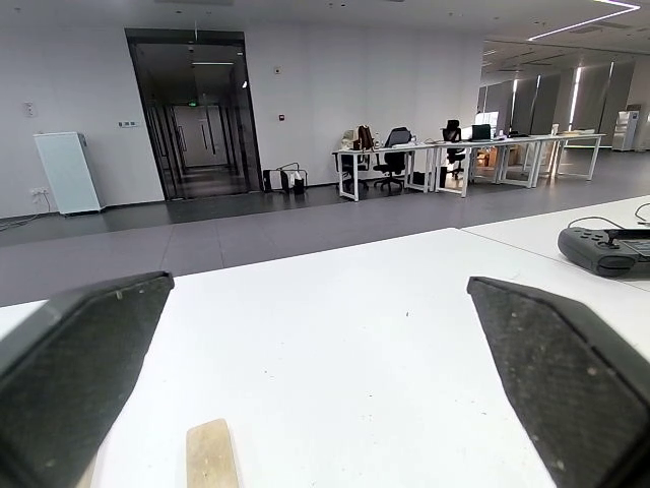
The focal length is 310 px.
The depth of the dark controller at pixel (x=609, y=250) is thirty-eight centimetres.
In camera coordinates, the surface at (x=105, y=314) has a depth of seven centimetres.
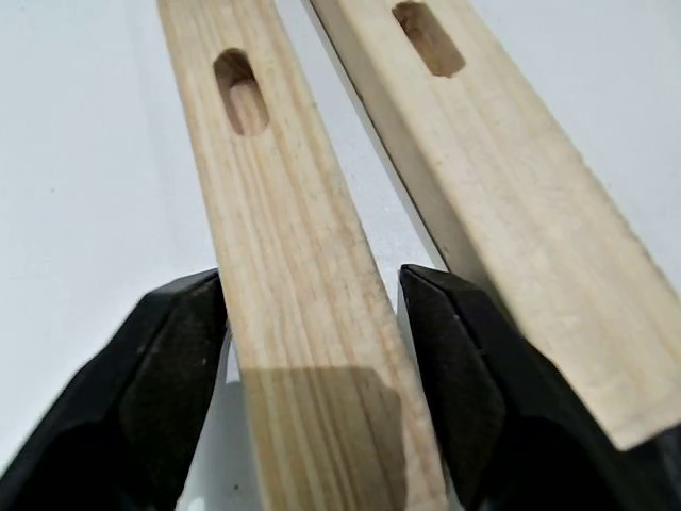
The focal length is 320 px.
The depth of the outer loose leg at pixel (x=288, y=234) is eight centimetres.
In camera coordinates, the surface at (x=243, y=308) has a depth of eight centimetres.
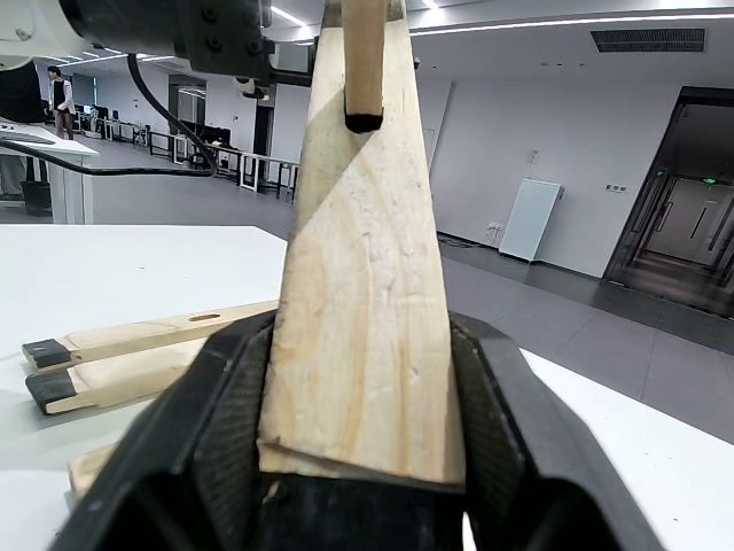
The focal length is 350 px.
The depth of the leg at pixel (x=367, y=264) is eight centimetres.
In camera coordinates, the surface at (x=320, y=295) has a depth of eight centimetres.
